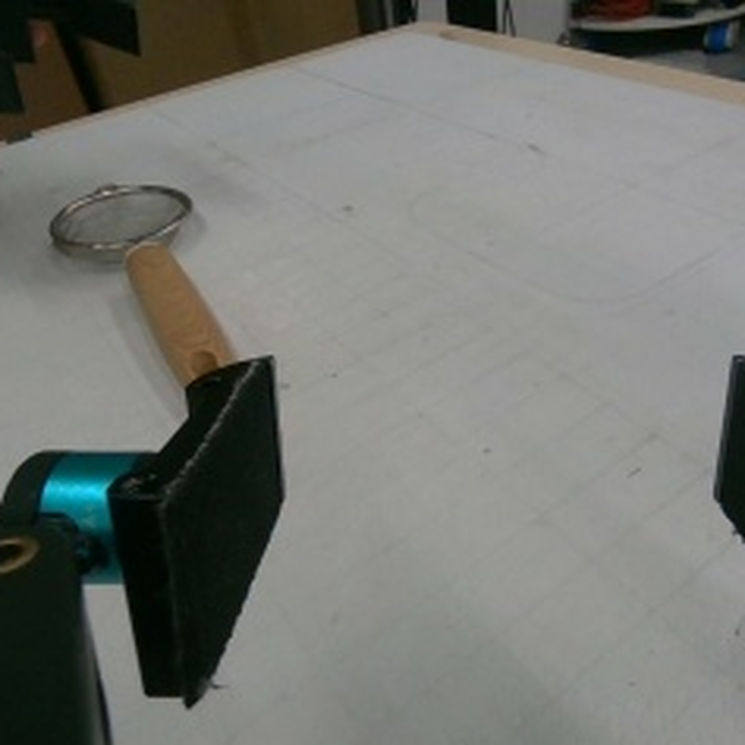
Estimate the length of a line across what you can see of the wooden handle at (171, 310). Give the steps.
Real size ≈ 2.2 cm
Edges: (148, 322), (198, 297)
Size in the image = sqrt((198 - 148)^2 + (322 - 297)^2) = 56 px
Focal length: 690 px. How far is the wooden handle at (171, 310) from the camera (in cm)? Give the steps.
Distance = focal length * real size / size in the image = 690 * 2.2 / 56 = 27.1 cm
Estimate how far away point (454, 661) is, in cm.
16.1
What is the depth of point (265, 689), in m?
0.160
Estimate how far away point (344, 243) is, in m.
0.332
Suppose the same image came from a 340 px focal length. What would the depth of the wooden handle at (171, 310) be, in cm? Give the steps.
Distance = focal length * real size / size in the image = 340 * 2.2 / 56 = 13.4 cm
